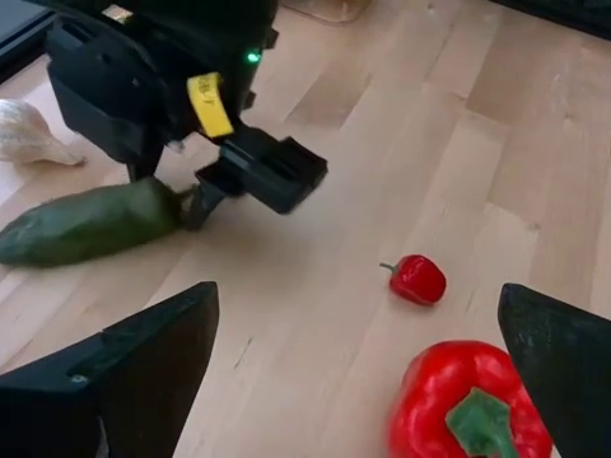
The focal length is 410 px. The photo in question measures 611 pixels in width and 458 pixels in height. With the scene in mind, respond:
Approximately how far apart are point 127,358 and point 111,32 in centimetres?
20.6

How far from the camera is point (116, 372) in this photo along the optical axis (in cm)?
6.6

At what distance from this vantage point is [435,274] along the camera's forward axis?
275mm

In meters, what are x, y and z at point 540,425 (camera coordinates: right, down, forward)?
(0.105, 0.088, 0.177)

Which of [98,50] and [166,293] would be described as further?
[166,293]

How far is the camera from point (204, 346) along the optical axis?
0.10 m

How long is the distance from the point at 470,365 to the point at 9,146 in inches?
13.28

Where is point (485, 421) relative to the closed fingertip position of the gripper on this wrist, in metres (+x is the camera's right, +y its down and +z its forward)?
(0.064, 0.064, 0.067)

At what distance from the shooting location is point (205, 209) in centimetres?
28.0

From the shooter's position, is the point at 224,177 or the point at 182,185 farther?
the point at 182,185

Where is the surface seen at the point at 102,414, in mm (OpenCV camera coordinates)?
(-31, 28, 63)

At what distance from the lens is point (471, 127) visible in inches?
14.90

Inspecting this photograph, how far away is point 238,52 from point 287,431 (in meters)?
0.22

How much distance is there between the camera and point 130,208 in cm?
28.4

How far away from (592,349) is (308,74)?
0.38 metres

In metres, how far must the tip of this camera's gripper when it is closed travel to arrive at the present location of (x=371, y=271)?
0.19

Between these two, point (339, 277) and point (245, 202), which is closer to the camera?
point (339, 277)

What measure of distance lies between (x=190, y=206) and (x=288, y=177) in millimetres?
97

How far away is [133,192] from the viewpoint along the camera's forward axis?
0.29m

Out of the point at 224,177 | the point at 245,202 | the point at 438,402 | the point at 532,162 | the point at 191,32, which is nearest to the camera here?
the point at 438,402

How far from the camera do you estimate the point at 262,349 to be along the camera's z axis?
266 millimetres

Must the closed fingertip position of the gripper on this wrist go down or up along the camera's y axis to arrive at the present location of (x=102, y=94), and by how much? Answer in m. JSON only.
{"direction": "up", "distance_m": 0.090}

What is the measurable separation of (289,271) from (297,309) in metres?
0.03

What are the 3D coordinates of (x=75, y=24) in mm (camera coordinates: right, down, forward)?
(-125, -111, 229)

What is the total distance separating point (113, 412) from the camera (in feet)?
0.21

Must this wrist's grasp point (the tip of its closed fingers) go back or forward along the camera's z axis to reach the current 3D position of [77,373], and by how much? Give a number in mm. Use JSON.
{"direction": "back", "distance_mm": 46}

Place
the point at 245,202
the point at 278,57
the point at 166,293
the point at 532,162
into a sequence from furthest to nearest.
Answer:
the point at 278,57 > the point at 532,162 > the point at 245,202 > the point at 166,293
